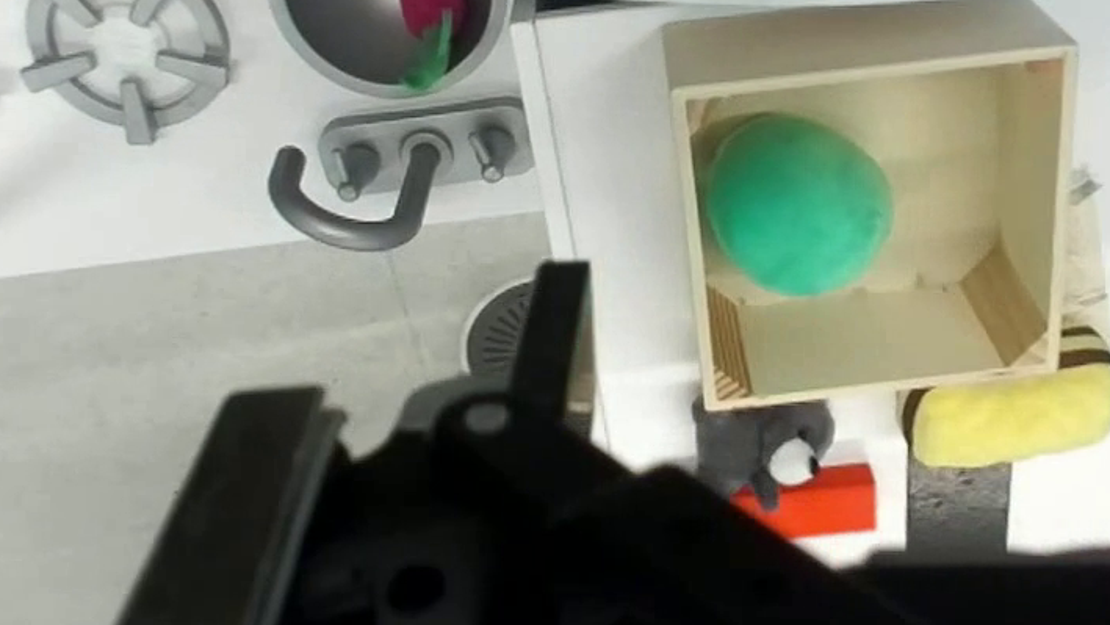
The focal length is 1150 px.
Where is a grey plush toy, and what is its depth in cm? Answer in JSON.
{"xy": [763, 444], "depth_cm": 47.9}
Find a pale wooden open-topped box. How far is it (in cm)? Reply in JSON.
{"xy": [973, 104], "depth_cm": 43.6}
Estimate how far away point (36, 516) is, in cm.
155.3
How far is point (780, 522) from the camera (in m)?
0.50
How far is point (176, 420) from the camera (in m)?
1.50
